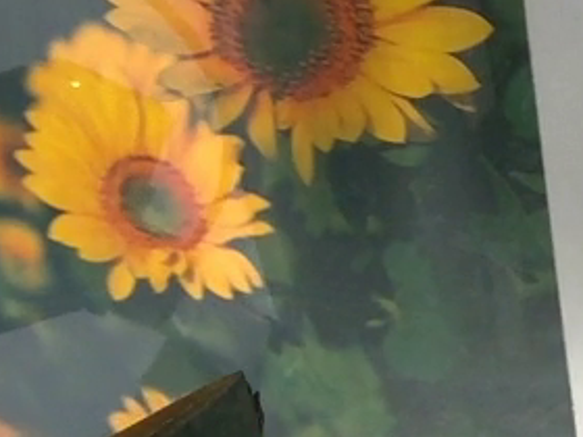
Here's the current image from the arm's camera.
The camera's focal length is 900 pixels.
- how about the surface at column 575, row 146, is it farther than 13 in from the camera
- Nope.
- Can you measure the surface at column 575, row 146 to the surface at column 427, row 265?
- That's roughly 1.5 in.
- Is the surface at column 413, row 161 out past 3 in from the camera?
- Yep.
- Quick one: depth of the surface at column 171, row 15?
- Roughly 7.1 in from the viewpoint.
